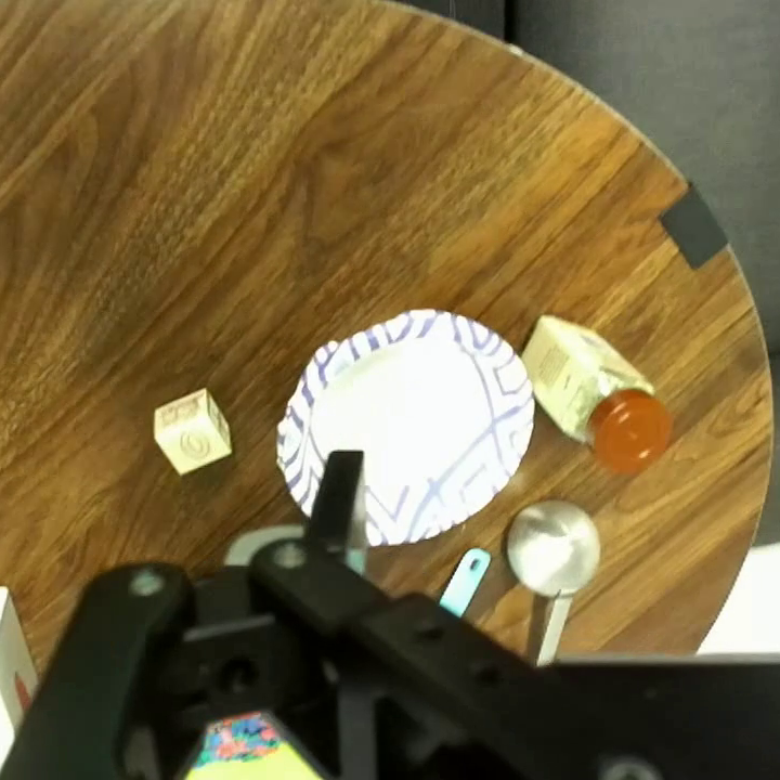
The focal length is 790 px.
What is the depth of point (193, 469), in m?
0.434
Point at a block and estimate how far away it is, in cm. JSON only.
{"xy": [189, 420], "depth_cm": 42.1}
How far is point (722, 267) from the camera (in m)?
0.500
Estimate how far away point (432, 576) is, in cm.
55.8
